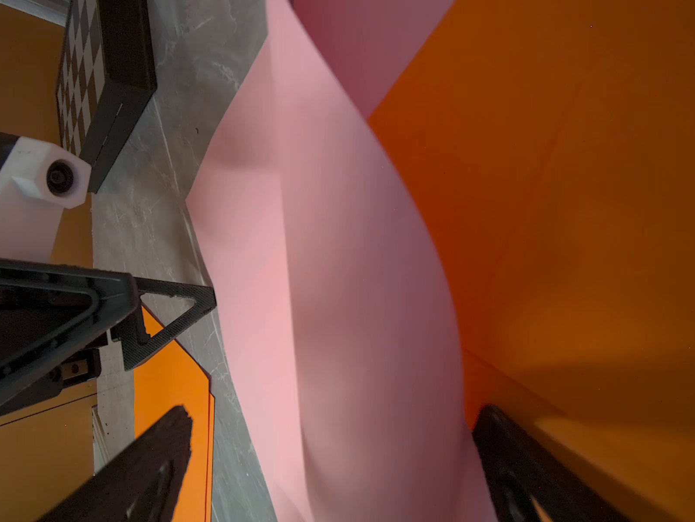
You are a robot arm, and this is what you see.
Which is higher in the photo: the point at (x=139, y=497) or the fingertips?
the fingertips

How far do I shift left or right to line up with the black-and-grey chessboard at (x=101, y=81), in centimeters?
left 21.4 cm

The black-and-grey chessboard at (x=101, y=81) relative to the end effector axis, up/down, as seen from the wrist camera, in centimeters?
up 10.0 cm

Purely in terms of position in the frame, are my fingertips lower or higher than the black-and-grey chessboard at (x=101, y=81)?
lower

